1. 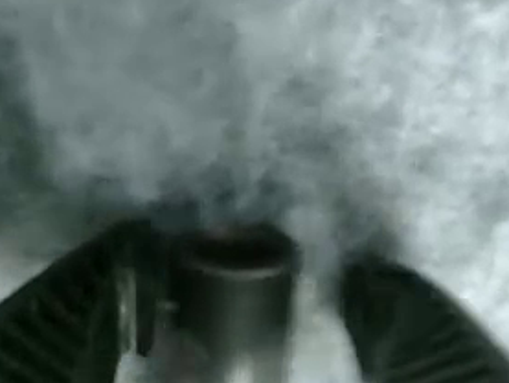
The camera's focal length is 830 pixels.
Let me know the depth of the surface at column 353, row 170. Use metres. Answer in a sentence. I'd estimate 0.114 metres.
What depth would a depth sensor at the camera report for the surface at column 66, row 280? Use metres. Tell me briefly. About 0.105 metres from the camera.
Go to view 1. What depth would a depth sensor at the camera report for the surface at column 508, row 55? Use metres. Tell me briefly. Estimated at 0.109 metres.
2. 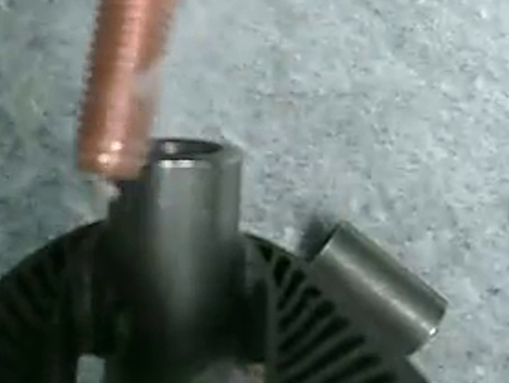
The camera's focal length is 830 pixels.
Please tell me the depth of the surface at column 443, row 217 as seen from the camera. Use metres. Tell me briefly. Depth: 0.245 metres.
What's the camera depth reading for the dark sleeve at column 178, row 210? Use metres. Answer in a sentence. I'd say 0.113 metres.
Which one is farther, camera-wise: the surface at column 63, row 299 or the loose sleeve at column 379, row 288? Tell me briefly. Looks like the loose sleeve at column 379, row 288.
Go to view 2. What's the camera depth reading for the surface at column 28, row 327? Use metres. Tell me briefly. Maybe 0.104 metres.
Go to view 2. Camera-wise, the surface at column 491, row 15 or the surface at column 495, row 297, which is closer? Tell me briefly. the surface at column 495, row 297
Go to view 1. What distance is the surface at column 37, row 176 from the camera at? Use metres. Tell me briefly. Roughly 0.113 metres from the viewpoint.
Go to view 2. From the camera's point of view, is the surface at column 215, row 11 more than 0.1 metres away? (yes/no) yes
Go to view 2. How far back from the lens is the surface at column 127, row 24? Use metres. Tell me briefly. Somewhere near 0.094 metres.
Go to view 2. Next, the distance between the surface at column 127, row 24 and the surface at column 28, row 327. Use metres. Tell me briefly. Just about 0.039 metres.
